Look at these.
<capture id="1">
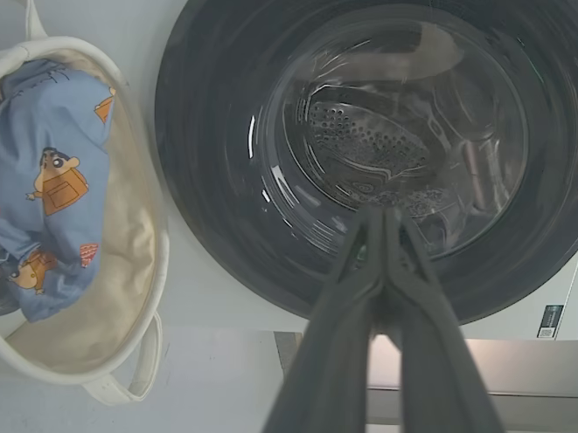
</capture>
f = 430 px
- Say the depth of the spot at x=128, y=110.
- about 48.3cm
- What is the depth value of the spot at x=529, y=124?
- about 41.1cm
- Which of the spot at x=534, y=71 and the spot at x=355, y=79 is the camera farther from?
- the spot at x=355, y=79
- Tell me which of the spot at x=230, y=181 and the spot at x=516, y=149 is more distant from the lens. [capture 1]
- the spot at x=230, y=181
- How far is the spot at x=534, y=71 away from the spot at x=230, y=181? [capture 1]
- about 35.0cm
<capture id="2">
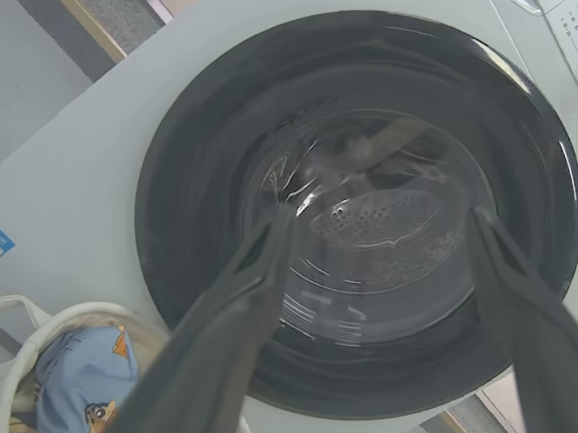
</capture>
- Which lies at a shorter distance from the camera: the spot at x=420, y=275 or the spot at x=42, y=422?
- the spot at x=42, y=422
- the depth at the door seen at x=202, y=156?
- about 46.8cm
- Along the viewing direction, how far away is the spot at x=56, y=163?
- about 50.4cm
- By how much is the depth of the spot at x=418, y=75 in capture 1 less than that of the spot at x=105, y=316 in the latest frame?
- 9.5cm
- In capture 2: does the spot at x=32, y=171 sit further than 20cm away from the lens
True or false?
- true
